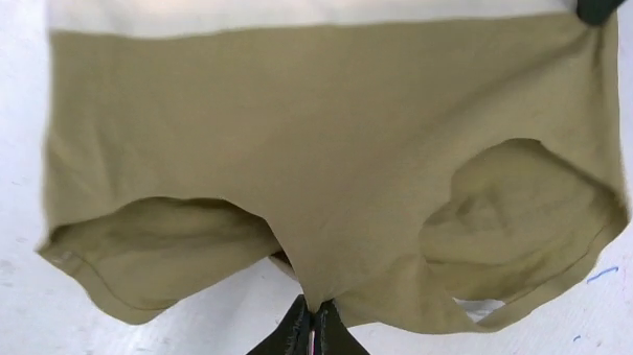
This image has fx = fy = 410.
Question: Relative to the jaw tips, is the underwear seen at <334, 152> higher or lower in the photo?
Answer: higher

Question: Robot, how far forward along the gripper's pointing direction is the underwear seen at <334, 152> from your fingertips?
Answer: approx. 8.3 centimeters

